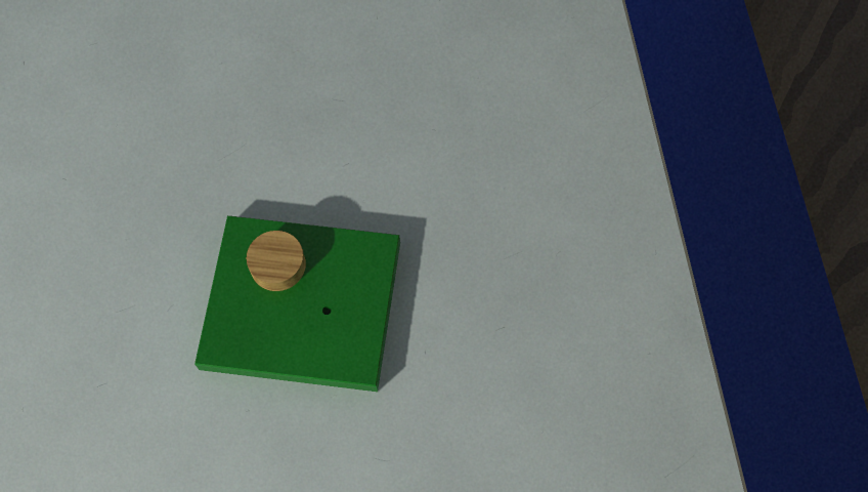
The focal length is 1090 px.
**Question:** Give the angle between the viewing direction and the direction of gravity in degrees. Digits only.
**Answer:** 23

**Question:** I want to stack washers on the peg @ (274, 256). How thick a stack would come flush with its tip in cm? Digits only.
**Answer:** 1

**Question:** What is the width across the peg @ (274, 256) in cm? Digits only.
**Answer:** 3

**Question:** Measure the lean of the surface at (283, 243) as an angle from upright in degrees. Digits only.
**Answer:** 90

